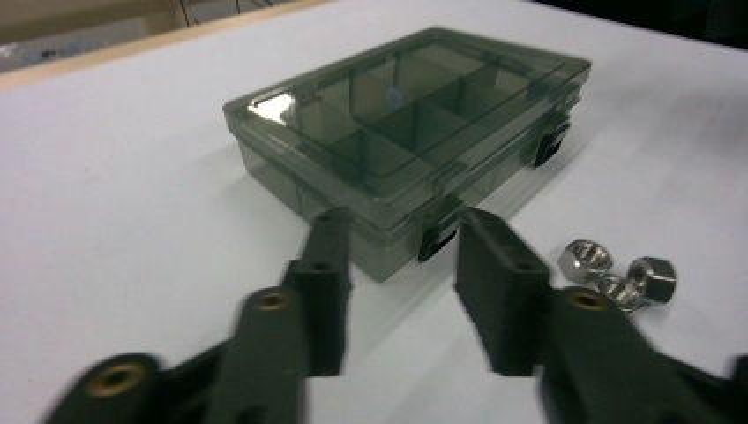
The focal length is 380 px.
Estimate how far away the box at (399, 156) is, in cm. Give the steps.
Physical span ≈ 20.6 cm
Edge pixels: (281, 200), (579, 90)
Apparent span = √((579 - 281)² + (200 - 90)²) = 318 px
Depth = focal length · physical span / apparent span = 380 · 20.6 / 318 = 24.6 cm
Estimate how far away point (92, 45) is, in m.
1.75
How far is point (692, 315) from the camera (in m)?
0.18
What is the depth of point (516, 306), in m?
0.07
